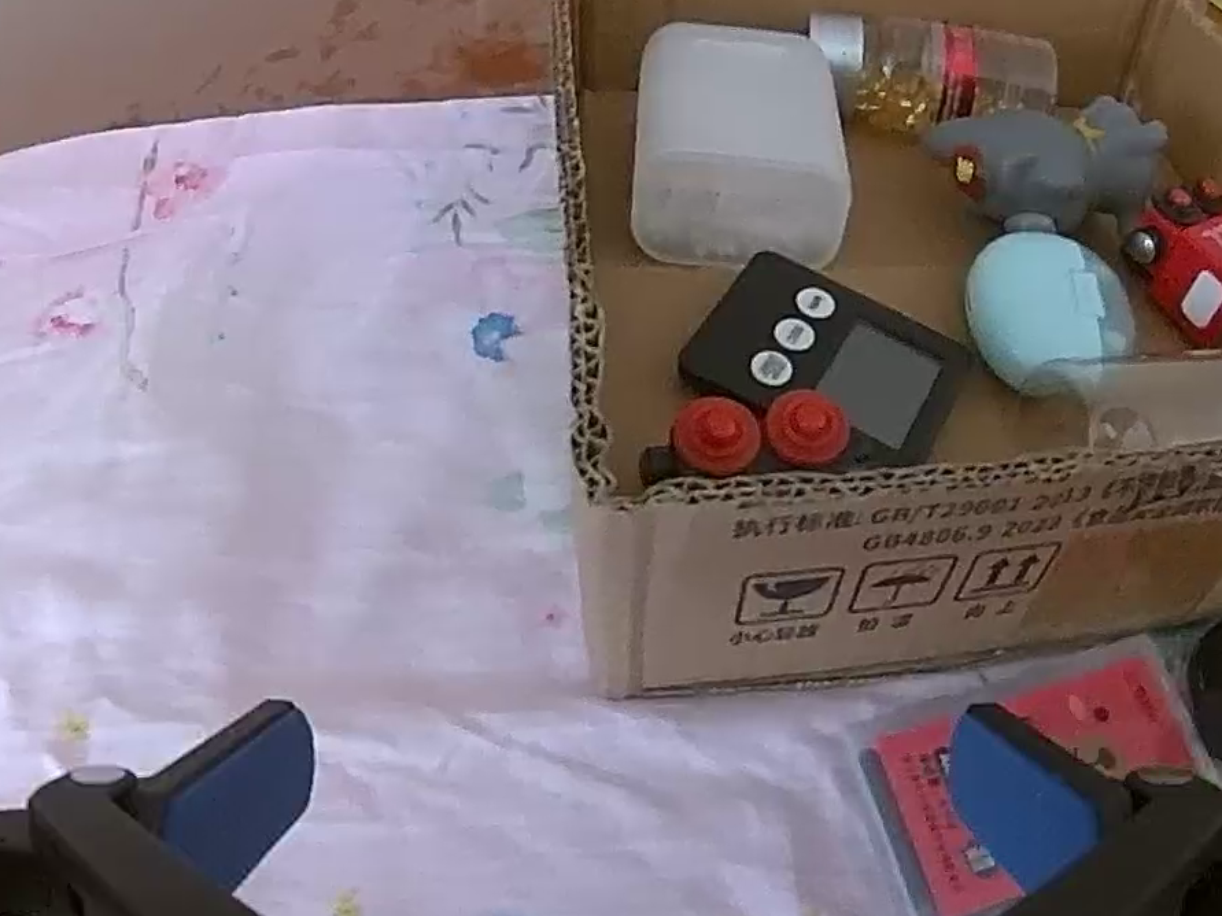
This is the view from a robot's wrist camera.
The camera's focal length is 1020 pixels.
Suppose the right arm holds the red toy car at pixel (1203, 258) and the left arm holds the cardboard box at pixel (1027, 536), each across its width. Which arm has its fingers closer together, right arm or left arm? right arm
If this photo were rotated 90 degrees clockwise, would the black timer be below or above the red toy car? above
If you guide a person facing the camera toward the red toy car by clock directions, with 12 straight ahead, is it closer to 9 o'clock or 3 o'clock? 9 o'clock
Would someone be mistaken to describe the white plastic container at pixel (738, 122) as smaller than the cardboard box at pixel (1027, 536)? no
